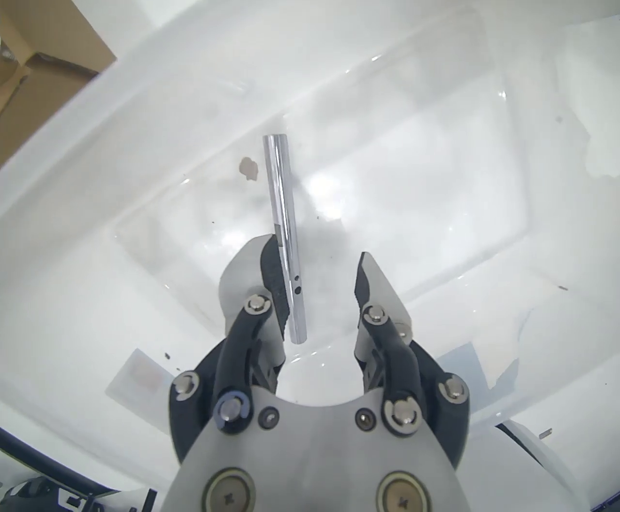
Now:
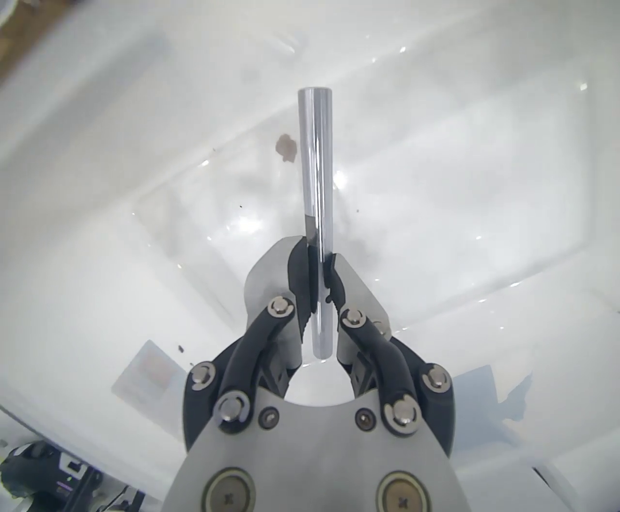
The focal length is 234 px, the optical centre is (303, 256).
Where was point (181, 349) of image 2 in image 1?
[167, 356]
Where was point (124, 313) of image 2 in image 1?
[113, 330]
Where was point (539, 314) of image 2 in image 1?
[499, 297]
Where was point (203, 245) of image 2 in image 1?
[181, 259]
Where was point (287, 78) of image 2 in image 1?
[242, 108]
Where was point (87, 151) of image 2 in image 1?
[67, 182]
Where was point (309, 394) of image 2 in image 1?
[291, 389]
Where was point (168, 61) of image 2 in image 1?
[135, 100]
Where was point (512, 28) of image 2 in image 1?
[438, 44]
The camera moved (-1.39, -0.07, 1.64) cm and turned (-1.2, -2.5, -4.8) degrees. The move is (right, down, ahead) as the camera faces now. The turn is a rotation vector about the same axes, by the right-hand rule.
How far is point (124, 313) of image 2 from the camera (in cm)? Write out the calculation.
Same point in image 1: (113, 330)
Lens distortion: too large to triangulate
Depth ≈ 17.4 cm
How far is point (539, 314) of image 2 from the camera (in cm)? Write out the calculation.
Same point in image 1: (499, 297)
Lens distortion: too large to triangulate
Depth ≈ 18.1 cm
